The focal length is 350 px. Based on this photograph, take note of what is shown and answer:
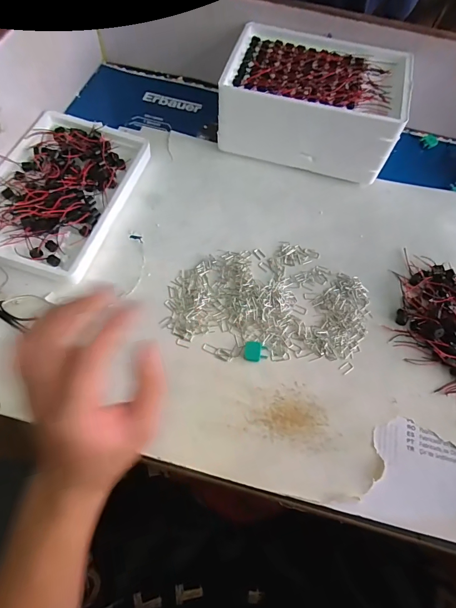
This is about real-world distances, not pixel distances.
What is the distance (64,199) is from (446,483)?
522 millimetres

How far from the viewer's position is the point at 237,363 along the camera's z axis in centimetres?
38.7

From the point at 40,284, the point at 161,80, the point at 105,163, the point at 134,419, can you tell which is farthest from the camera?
the point at 161,80

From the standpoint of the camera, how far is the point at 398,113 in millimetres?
422

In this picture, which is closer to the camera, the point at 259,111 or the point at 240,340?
the point at 240,340

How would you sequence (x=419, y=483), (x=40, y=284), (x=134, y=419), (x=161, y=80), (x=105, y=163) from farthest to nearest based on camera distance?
(x=161, y=80)
(x=105, y=163)
(x=40, y=284)
(x=419, y=483)
(x=134, y=419)

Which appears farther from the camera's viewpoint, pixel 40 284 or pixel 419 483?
pixel 40 284

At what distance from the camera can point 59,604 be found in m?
0.257

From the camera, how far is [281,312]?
414 mm

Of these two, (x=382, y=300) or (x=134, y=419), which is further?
(x=382, y=300)

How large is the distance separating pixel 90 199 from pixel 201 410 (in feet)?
0.962

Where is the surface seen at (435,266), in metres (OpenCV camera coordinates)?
(0.263, -0.048, 0.443)

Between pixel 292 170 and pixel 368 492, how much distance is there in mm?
414

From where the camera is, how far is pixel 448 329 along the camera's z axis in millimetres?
396

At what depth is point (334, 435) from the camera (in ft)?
1.180

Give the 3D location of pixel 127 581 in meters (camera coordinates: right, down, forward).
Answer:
(-0.125, 0.344, 0.432)

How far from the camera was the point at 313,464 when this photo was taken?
34.5 cm

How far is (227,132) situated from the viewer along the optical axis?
0.493m

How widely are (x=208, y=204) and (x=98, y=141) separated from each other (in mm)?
177

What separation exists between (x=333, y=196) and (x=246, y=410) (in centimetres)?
32.4

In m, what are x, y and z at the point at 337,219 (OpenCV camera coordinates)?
(0.153, -0.118, 0.484)

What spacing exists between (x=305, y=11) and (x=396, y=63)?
0.146m

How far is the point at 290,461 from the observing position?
13.60 inches
